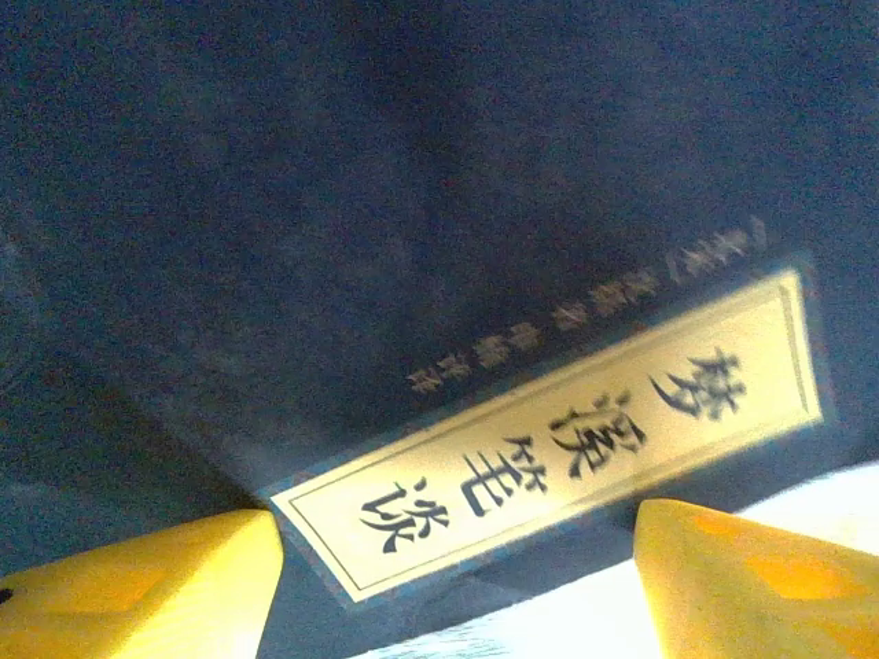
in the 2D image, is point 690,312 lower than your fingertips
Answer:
No.
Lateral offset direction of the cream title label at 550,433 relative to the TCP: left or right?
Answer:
Easy: right.
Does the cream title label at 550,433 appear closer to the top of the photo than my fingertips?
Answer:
Yes.
